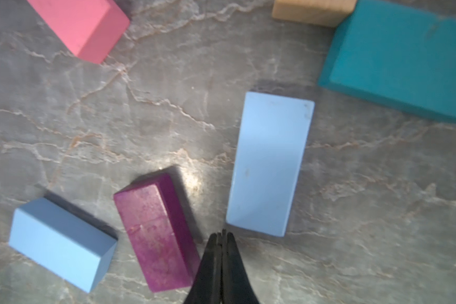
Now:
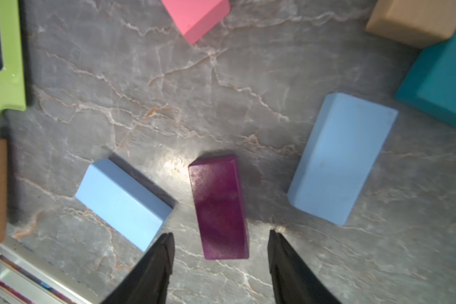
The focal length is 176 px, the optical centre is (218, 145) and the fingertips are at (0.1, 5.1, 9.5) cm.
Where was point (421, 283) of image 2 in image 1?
[388, 282]
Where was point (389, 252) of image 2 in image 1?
[348, 254]
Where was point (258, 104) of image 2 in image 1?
[179, 115]
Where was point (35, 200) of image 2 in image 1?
out of view
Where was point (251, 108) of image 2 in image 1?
[174, 121]
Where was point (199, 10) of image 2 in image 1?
[86, 26]
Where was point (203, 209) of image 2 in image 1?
[137, 239]
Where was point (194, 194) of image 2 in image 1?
[125, 224]
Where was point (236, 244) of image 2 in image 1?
[178, 271]
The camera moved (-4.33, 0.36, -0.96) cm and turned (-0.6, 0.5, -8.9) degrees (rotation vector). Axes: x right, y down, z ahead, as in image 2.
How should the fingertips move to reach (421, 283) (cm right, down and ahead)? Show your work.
In image 1: (388, 282)
Lens distortion: small
With the camera's turn undone = (388, 282) rotated by (0.6, -0.5, 8.9) degrees = (361, 302)
Shift in x = 361 - 421 = -60 px
Pixels from centre = 361 - 218 = 143 px
Depth = (focal length * move right - pixels from centre * move ahead) / shift = (176 * (-4.33) - 143 * (-0.96)) / (-60) = (-762.08 - (-137.28)) / (-60) = -624.8 / (-60) = 10.4 cm
Right of the camera ~ 12.0 cm
Down from the camera ~ 7.6 cm
Offset = (right, down, depth) - fingertips = (12.0, 7.6, 10.4) - (0.1, 5.1, 9.5) = (11.9, 2.5, 0.9) cm
Between the fingers? no
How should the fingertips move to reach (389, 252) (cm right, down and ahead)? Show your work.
In image 1: (348, 254)
Lens distortion: small
With the camera's turn undone = (348, 254) rotated by (0.6, -0.5, 8.9) degrees = (327, 269)
Shift in x = 327 - 389 = -62 px
Pixels from centre = 327 - 218 = 109 px
Depth = (focal length * move right - pixels from centre * move ahead) / shift = (176 * (-4.33) - 109 * (-0.96)) / (-62) = (-762.08 - (-104.64)) / (-62) = -657.44 / (-62) = 10.6 cm
Right of the camera ~ 10.3 cm
Down from the camera ~ 6.0 cm
Offset = (right, down, depth) - fingertips = (10.3, 6.0, 10.6) - (0.1, 5.1, 9.5) = (10.2, 0.9, 1.1) cm
Between the fingers? no
